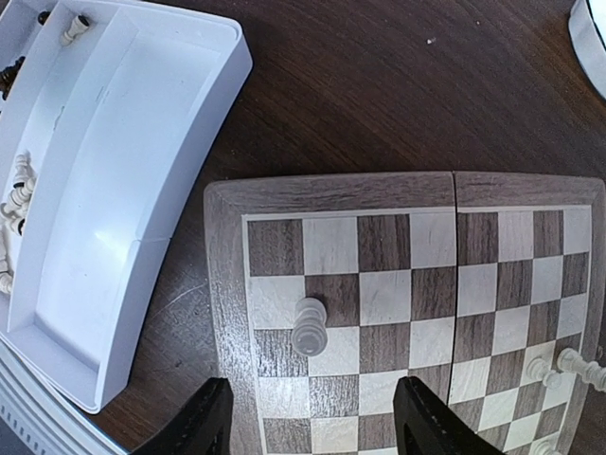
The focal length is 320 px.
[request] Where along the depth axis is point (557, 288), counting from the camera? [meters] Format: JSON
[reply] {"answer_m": 0.171}
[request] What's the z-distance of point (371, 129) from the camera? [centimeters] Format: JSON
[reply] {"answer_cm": 19.6}
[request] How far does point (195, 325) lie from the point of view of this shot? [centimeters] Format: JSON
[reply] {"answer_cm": 19.8}
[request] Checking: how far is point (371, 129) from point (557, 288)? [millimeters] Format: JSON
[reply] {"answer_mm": 169}
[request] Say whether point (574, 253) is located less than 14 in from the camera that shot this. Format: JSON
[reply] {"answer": true}
